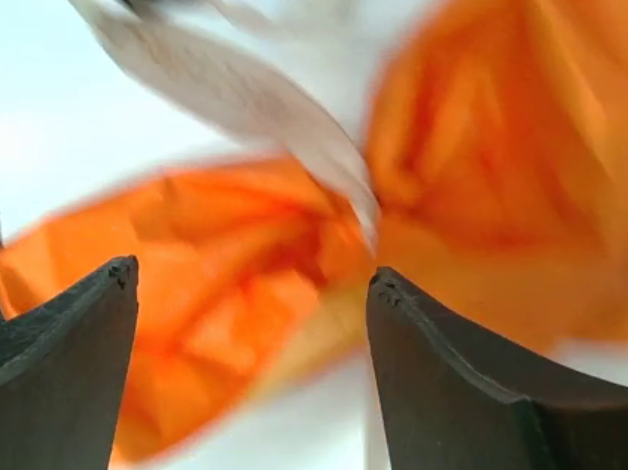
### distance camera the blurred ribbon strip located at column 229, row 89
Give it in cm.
15cm.

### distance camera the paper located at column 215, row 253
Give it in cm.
25cm.

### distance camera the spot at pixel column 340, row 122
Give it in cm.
30cm.

